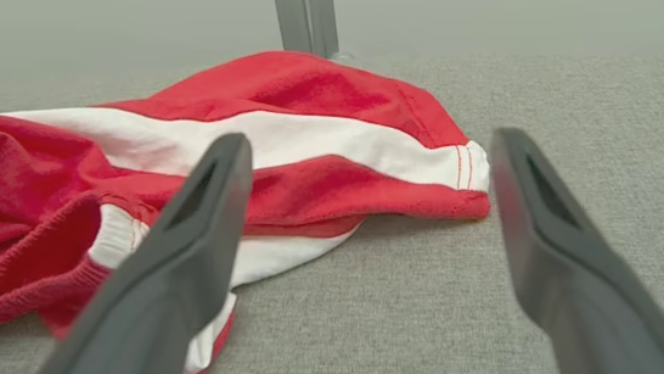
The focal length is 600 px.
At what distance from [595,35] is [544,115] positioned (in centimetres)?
43.5

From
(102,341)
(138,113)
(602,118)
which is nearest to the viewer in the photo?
(102,341)

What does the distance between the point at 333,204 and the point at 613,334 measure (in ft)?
0.659

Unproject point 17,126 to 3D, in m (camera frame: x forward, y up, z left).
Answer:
(0.266, 0.027, 0.137)

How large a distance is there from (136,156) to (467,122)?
0.620 feet

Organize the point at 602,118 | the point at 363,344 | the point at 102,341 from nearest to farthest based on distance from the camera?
the point at 102,341
the point at 363,344
the point at 602,118

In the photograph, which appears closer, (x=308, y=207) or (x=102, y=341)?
(x=102, y=341)

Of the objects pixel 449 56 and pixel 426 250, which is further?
pixel 449 56

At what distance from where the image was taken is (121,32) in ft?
2.641

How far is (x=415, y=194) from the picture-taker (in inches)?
10.88

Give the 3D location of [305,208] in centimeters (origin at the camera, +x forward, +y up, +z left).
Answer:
(26.8, -0.9, 1.1)

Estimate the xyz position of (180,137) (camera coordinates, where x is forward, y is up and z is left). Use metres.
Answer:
(0.286, 0.024, 0.071)

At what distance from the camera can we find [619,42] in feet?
2.350

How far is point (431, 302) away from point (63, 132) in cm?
18.0

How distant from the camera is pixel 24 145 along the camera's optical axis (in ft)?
0.888

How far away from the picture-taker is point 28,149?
272mm

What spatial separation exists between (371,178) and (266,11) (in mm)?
539

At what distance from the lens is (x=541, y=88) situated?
39.0cm

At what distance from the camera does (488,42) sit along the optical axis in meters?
0.740

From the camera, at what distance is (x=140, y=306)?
0.076 m

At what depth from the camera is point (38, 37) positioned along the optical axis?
82.7 centimetres

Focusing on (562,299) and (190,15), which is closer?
(562,299)
